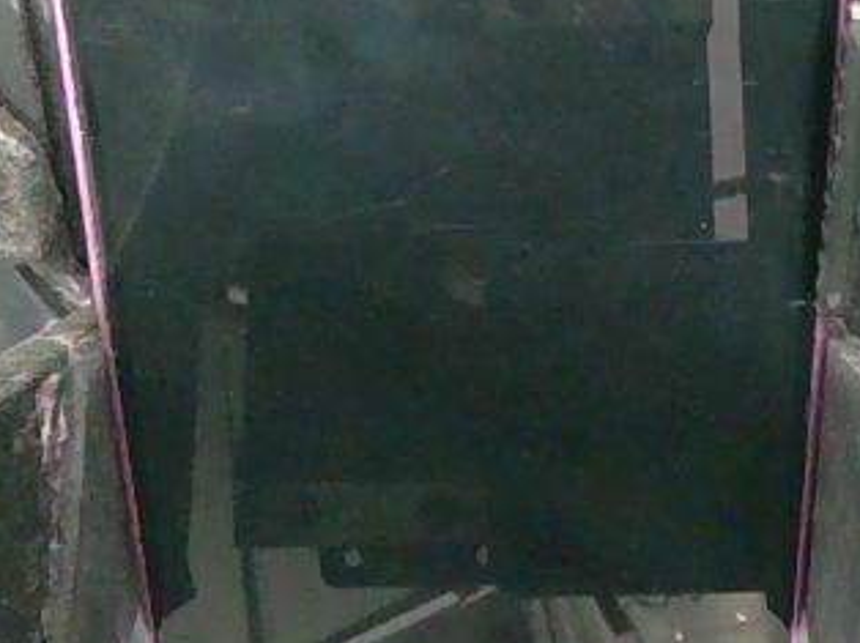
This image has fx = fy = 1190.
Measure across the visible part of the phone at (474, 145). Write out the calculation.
Physical size ≈ 6.9 cm
Opposite edges: (75, 145), (828, 145)
Size in the image = 828 - 75 = 753 px
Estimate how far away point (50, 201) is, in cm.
11.2
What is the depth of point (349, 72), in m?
0.11
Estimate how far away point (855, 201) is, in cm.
11.2
